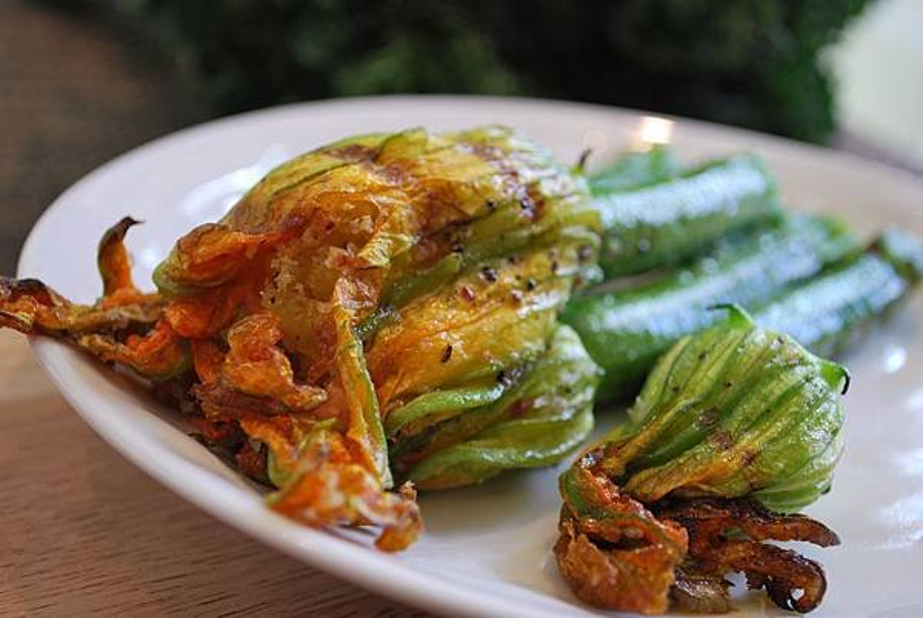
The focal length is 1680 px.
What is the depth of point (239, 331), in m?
0.30
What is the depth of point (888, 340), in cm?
41.8
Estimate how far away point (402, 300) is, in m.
0.31
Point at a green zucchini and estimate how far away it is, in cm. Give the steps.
Location: (694, 292)
Opposite edges: (589, 351), (845, 228)
Span in the image = √((845 − 589)² + (351 − 228)²) = 284 px
Physical span ≈ 6.5 cm
Distance from the camera = focal length × physical span / span in the image = 1680 × 6.5 / 284 = 38.5 cm
